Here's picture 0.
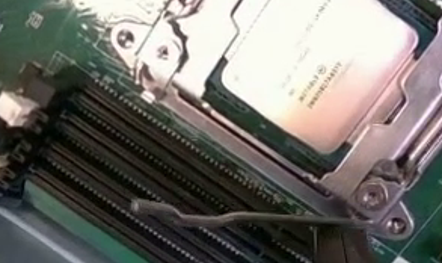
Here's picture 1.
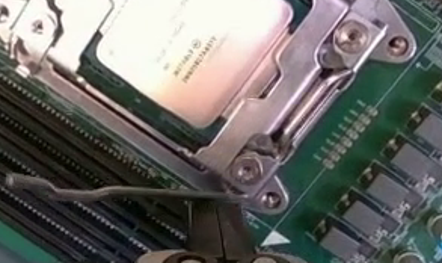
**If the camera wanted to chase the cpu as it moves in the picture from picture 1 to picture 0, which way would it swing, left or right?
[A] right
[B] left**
A

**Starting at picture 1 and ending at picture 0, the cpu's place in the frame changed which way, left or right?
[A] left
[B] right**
B

